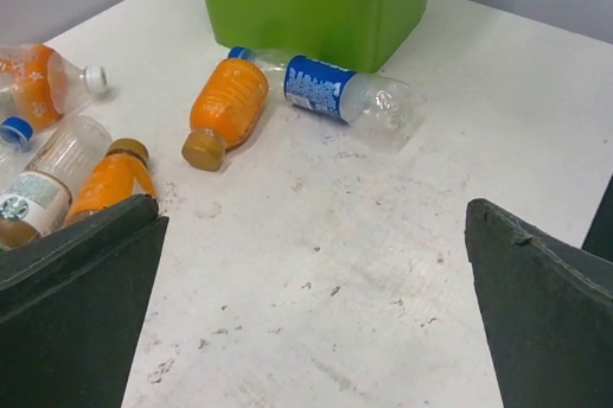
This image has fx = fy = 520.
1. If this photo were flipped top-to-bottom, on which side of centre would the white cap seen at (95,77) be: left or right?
left
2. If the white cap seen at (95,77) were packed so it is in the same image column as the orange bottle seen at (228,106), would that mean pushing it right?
yes
